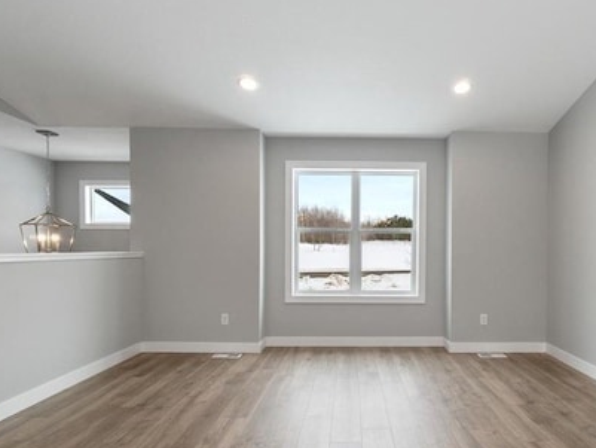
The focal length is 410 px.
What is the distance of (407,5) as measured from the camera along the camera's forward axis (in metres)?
2.96

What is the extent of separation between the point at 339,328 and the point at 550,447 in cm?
286

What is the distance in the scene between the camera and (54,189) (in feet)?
22.7

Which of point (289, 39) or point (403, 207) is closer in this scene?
point (289, 39)

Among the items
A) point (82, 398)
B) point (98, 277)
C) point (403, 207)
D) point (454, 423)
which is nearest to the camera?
point (454, 423)

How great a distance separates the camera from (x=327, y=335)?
473 centimetres

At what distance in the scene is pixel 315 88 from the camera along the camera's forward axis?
155 inches

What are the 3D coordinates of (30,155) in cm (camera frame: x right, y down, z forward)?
(-372, -93, 662)

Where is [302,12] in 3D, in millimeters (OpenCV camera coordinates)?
(62, -1510, 3139)

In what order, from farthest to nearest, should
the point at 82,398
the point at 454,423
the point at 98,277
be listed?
the point at 98,277 → the point at 82,398 → the point at 454,423

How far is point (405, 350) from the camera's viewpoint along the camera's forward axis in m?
4.40

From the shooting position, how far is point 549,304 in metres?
4.13

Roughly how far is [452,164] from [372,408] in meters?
2.87

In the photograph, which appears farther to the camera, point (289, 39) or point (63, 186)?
point (63, 186)

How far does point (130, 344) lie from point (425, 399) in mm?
3169

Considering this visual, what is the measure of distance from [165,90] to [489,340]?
13.7ft

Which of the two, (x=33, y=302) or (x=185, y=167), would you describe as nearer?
(x=33, y=302)

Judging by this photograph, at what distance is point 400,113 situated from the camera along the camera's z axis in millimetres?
4220

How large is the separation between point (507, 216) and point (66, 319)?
4365 mm

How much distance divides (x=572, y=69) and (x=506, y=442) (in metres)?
3.13

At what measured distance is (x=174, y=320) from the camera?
4.72 meters

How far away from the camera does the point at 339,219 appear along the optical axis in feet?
16.5

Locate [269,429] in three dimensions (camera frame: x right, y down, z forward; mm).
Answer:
(-166, 1285, 2515)
